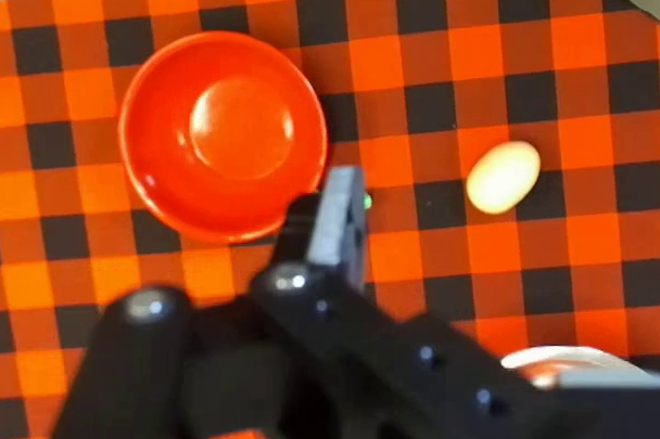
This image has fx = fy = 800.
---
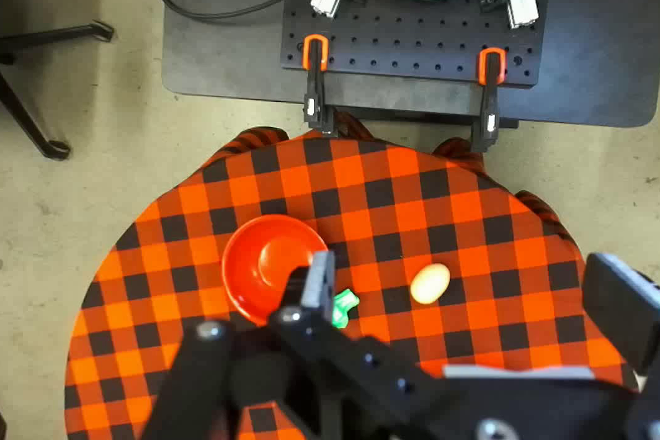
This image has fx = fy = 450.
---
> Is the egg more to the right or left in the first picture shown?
right
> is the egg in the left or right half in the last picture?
right
